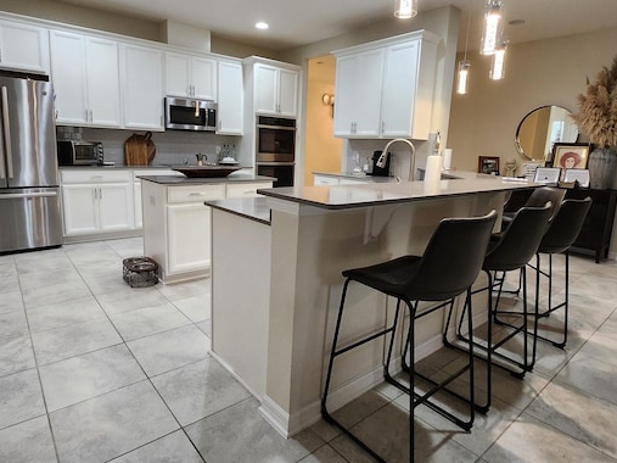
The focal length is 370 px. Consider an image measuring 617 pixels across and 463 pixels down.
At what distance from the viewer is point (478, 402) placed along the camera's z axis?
193cm

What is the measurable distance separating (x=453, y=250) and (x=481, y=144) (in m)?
4.97

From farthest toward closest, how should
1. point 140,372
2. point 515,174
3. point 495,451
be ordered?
point 515,174 → point 140,372 → point 495,451

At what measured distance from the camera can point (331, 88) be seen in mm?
7781

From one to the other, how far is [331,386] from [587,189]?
4.39m

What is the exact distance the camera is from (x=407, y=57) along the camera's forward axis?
4.10 meters

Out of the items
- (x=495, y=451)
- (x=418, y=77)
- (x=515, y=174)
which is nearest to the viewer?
(x=495, y=451)

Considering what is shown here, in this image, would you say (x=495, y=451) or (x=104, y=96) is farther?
(x=104, y=96)

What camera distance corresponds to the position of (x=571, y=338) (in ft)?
8.75

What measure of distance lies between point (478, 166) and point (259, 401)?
5.08 metres

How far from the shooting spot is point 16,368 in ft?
6.80

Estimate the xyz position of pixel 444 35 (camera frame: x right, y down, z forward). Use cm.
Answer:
(150, -216, 403)

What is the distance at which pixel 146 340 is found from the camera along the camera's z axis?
2.41m

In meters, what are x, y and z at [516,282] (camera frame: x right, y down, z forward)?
(2.13, 0.51, 3.84)

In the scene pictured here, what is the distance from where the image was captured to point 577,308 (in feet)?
10.4

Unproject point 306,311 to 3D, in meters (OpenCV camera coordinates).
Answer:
(-0.01, 0.34, 1.60)

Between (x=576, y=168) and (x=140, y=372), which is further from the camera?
(x=576, y=168)

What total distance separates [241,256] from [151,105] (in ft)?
12.7

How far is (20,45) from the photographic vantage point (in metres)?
3.92

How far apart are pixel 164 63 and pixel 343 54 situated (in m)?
2.37

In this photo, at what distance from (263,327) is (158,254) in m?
1.93

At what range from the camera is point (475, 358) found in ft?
7.64

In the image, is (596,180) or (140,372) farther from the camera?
(596,180)
